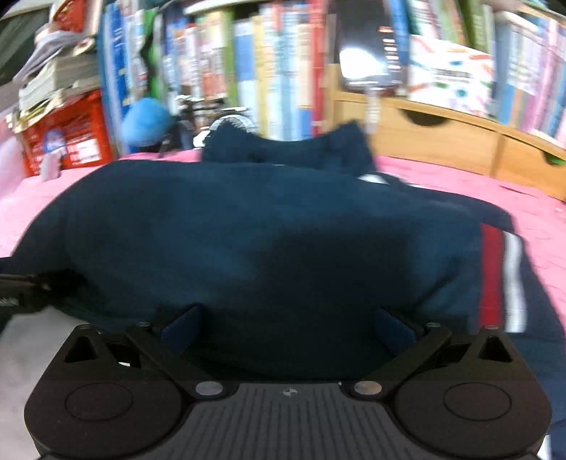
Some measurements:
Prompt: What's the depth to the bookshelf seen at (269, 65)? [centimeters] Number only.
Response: 33.2

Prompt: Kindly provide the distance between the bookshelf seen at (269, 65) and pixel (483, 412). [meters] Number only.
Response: 0.407

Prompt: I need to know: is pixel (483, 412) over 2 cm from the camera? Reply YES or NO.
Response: YES

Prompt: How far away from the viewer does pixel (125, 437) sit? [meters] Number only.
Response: 0.033

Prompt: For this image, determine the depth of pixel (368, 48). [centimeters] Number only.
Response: 27.6

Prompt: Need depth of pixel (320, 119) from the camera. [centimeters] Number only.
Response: 33.4

